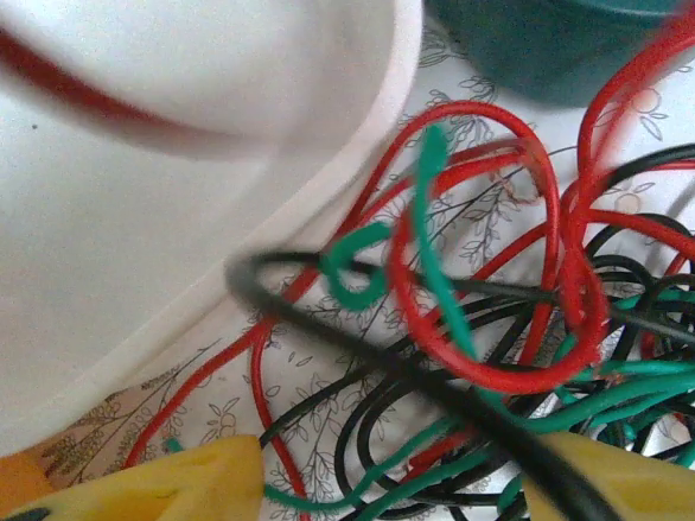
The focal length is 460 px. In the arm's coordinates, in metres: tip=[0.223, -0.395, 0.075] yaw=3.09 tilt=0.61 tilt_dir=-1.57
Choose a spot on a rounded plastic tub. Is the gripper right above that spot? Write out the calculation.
Rounded plastic tub: pixel (552, 50)
Spot straight below the gripper: (398, 420)
Offset right in the image: about 0.041 m
Offset up in the image: about 0.095 m
Image right, in the arm's axes = (cos(yaw), sin(yaw)) = (cos(3.09), sin(3.09)) = (-0.999, 0.052)
Image up, in the arm's axes = (-sin(yaw), cos(yaw)) = (-0.052, -0.999)
Move = offset right * image right + offset up * image up = 0.041 * (-0.999, 0.052) + 0.095 * (-0.052, -0.999) = (-0.046, -0.093) m
Goal = tip + move = (0.223, -0.395) + (-0.046, -0.093) = (0.177, -0.488) m
Length of the move = sqrt((-0.046)^2 + (-0.093)^2) = 0.104 m
Lined up (within 0.02 m)? 0.104 >= 0.02, so no
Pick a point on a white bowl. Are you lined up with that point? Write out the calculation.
White bowl: pixel (120, 228)
Spot straight below the gripper: (398, 420)
Offset right in the image: about -0.095 m
Offset up in the image: about 0.066 m
Image right, in the arm's axes = (cos(yaw), sin(yaw)) = (cos(3.09), sin(3.09)) = (-0.999, 0.052)
Image up, in the arm's axes = (-sin(yaw), cos(yaw)) = (-0.052, -0.999)
Move = offset right * image right + offset up * image up = -0.095 * (-0.999, 0.052) + 0.066 * (-0.052, -0.999) = (0.091, -0.071) m
Goal = tip + move = (0.223, -0.395) + (0.091, -0.071) = (0.314, -0.466) m
Length of the move = sqrt(0.091^2 + (-0.071)^2) = 0.115 m
Lined up (within 0.02 m)? 0.115 >= 0.02, so no
